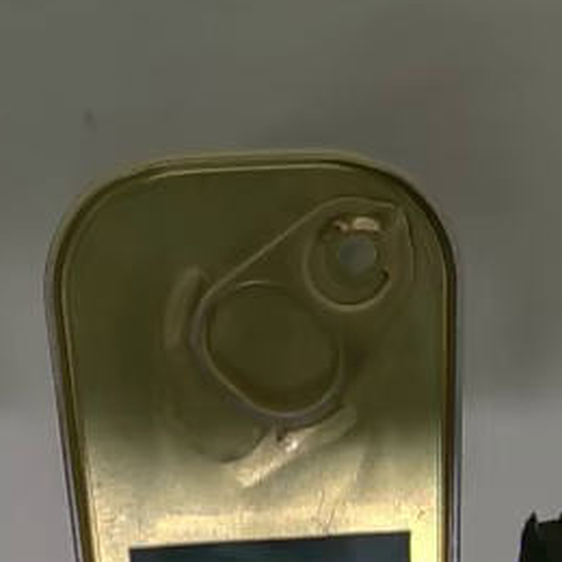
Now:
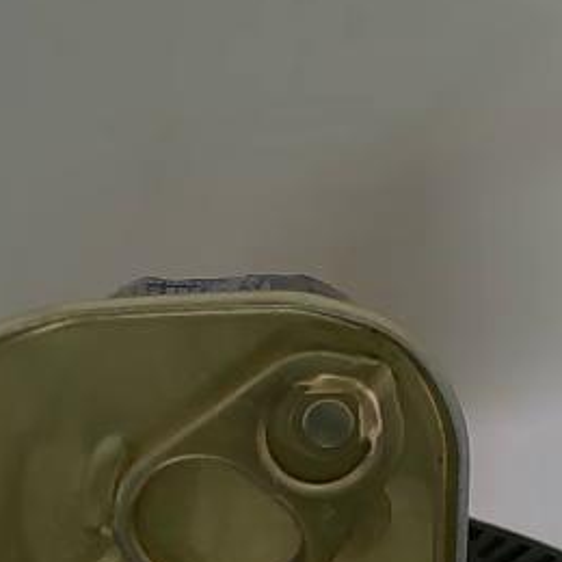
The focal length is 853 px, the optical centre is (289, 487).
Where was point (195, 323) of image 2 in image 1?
moved
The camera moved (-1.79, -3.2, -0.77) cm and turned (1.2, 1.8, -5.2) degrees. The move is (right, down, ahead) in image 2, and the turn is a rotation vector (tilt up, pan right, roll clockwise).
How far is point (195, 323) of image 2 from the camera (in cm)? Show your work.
In image 1: it moved, so can't triangulate
Depth by eye ~ 8.1 cm
